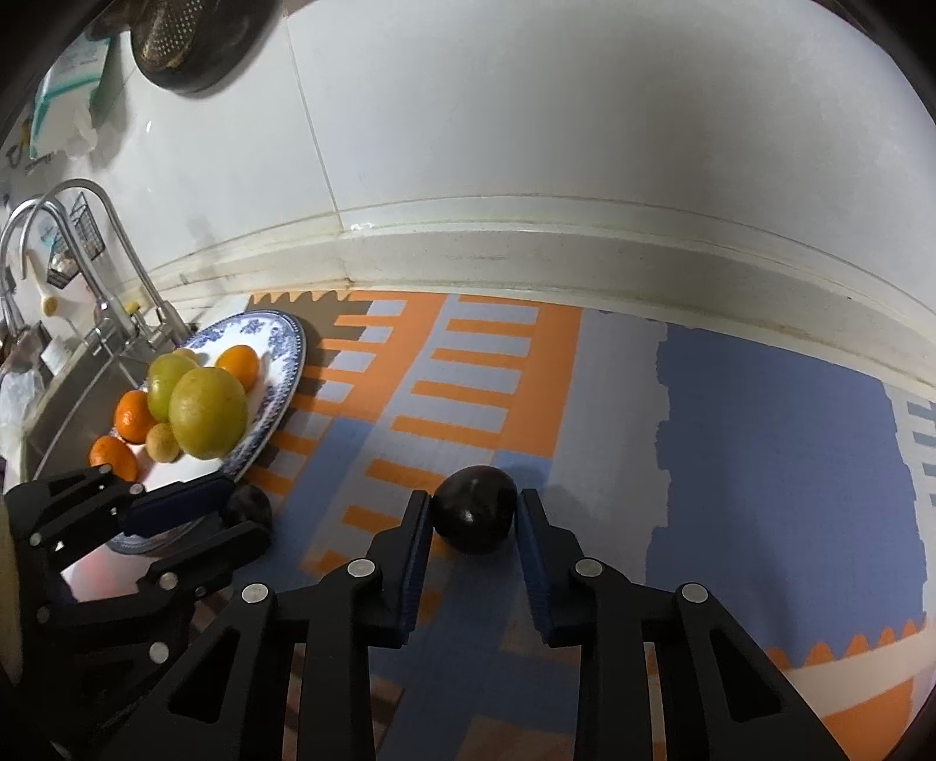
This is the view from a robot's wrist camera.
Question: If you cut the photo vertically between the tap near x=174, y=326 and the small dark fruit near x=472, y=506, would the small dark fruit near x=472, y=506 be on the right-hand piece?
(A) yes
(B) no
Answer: (A) yes

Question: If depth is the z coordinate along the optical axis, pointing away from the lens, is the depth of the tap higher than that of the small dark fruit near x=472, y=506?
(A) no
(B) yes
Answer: (B) yes

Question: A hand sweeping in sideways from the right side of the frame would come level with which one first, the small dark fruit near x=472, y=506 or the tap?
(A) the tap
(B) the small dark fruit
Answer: (B) the small dark fruit

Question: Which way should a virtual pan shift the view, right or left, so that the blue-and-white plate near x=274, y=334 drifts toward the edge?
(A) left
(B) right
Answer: (B) right

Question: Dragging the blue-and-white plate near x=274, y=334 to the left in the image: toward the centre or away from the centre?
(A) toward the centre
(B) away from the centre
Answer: (B) away from the centre

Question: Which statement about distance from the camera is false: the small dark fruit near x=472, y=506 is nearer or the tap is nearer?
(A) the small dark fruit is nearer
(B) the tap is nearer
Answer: (B) the tap is nearer

